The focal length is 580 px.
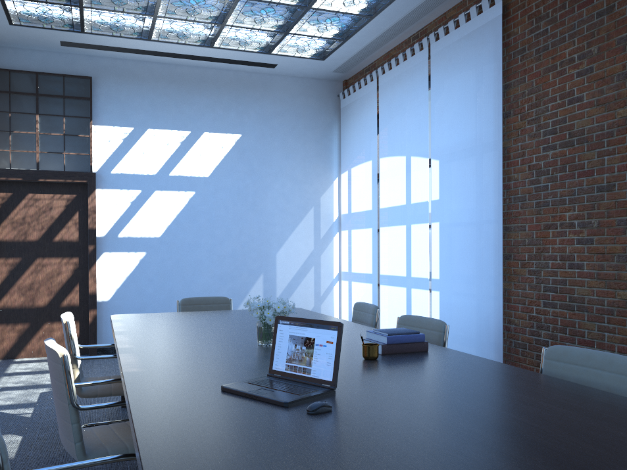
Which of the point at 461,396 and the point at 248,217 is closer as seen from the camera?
the point at 461,396

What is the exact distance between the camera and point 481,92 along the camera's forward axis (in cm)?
572

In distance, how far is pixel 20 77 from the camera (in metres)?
7.48

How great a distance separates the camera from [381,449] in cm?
164

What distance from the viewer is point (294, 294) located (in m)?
8.72

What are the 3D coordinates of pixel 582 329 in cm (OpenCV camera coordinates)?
(211, 74, 459)

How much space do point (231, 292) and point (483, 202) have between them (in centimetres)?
409

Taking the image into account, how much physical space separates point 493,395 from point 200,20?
18.9 ft

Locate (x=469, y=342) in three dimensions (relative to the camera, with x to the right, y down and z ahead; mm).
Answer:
(1564, 1083, 5839)

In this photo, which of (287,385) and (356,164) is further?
(356,164)

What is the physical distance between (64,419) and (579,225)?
3916mm

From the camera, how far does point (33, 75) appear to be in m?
7.53

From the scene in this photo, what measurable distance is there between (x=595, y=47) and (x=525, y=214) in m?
1.46

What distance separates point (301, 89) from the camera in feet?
29.1

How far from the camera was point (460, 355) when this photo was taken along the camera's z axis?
3.14m

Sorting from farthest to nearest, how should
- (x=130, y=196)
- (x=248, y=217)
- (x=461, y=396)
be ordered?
1. (x=248, y=217)
2. (x=130, y=196)
3. (x=461, y=396)

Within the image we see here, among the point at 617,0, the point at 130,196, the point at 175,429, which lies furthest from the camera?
the point at 130,196

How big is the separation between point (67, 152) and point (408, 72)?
448 cm

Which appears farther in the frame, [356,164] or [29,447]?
[356,164]

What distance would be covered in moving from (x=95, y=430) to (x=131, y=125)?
5.65 meters

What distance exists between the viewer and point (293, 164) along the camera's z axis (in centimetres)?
877

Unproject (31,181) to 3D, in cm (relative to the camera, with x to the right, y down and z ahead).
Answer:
(-364, -69, 749)

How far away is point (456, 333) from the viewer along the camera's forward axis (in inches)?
238
